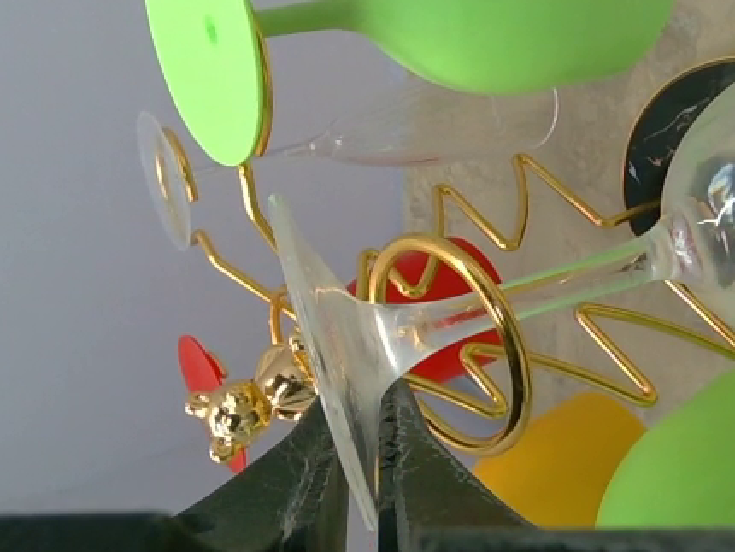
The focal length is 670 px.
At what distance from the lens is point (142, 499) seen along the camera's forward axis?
64.7 cm

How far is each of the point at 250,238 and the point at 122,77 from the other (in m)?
0.186

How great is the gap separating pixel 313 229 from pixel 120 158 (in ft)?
0.661

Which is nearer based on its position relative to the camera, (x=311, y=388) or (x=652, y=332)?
(x=311, y=388)

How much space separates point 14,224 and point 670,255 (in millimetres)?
524

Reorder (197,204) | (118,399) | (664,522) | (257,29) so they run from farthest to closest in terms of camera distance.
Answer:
(118,399) → (197,204) → (257,29) → (664,522)

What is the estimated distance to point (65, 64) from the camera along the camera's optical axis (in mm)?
507

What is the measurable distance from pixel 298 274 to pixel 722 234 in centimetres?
8.8

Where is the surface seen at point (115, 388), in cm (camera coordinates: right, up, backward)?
(-23.8, -10.7, -64.2)

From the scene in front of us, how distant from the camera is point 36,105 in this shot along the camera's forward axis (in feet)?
1.670

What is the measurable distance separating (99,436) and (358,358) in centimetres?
60.2

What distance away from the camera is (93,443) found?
0.654 m

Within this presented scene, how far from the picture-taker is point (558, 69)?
0.778 ft

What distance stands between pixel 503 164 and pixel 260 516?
51.3cm

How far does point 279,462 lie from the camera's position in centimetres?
9.6

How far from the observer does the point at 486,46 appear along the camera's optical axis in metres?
0.222

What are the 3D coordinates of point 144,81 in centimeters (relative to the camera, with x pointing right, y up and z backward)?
(-17.7, 15.5, -54.0)

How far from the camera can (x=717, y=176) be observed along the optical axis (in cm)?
13.5

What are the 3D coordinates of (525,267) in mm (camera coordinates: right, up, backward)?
(137, 7, -571)

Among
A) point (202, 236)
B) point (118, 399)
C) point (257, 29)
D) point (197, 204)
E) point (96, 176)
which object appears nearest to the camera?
point (257, 29)

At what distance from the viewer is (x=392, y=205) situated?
0.719m

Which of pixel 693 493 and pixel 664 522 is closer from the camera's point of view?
pixel 664 522

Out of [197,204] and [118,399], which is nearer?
[197,204]
